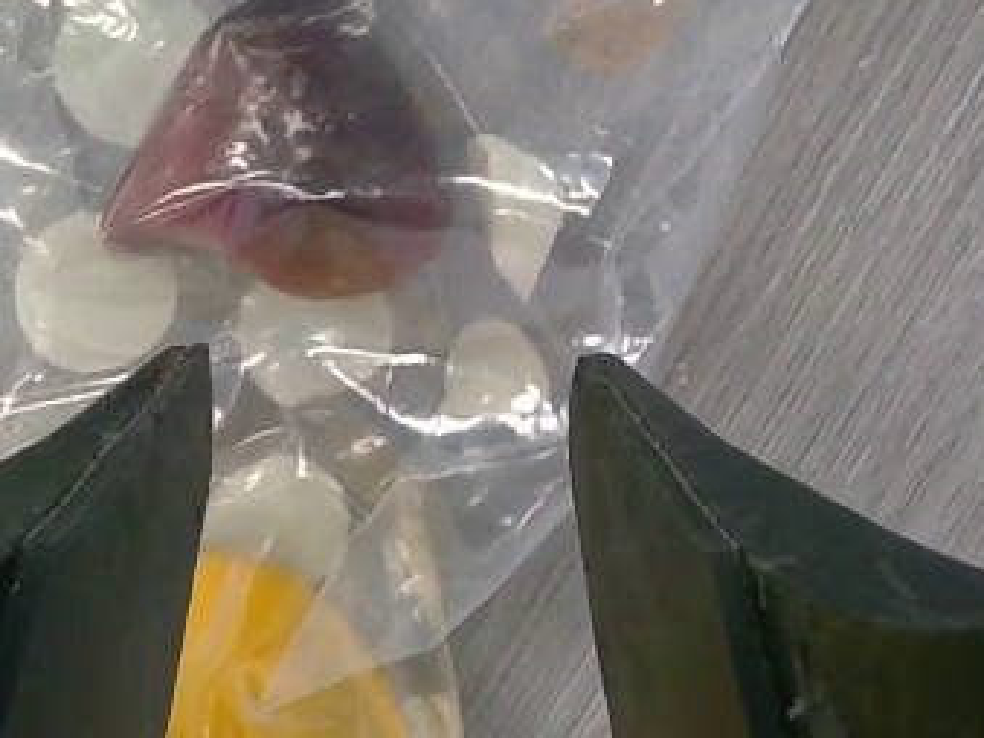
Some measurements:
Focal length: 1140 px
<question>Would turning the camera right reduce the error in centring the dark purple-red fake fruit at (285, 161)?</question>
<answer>No</answer>
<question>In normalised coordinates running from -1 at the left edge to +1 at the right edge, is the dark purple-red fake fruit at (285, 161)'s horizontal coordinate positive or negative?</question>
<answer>Negative</answer>
